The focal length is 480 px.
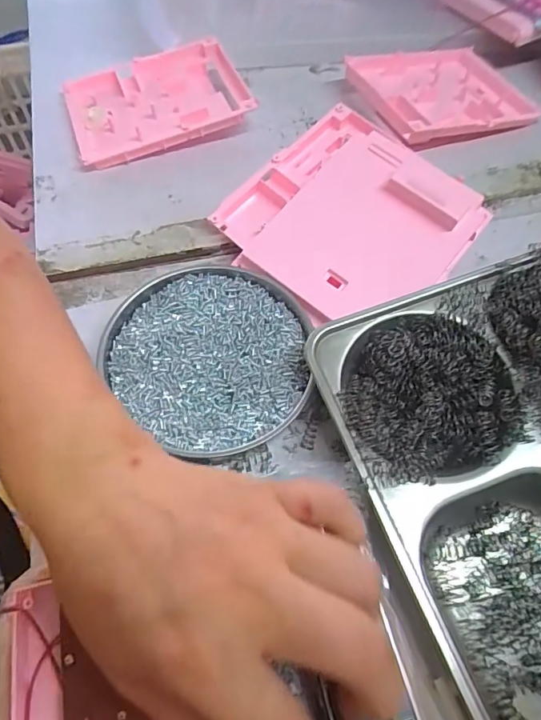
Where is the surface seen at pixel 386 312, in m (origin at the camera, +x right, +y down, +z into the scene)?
(0.071, -0.030, 0.295)

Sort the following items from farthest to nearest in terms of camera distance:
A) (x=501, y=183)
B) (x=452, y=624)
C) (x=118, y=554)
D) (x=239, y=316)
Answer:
(x=501, y=183) > (x=239, y=316) > (x=452, y=624) > (x=118, y=554)

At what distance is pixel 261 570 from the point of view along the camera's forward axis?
164mm

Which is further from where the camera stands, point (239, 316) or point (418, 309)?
point (239, 316)

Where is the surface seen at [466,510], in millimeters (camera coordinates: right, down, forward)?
(108, 83, 271)

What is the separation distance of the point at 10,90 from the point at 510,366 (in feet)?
3.69

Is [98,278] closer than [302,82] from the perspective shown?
Yes

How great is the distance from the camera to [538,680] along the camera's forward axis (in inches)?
9.65

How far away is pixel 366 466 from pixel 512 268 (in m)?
0.16

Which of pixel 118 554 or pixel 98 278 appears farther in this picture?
pixel 98 278

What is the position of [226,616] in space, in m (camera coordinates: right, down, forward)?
(-0.014, 0.081, 0.155)

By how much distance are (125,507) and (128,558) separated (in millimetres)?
20

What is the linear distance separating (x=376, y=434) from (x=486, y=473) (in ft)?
0.20

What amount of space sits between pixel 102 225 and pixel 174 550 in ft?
0.93

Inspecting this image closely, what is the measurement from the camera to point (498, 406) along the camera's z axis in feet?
0.87

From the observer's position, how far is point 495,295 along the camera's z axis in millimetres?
293

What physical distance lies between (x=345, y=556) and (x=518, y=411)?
5.75 inches

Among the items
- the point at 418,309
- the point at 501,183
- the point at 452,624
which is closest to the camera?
the point at 452,624

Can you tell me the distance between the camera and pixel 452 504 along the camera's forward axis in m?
0.27

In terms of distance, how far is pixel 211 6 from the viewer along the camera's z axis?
624 millimetres

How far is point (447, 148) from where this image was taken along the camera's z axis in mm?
435

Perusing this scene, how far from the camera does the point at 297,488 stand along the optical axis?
19.3 centimetres

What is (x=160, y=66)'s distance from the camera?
17.59 inches
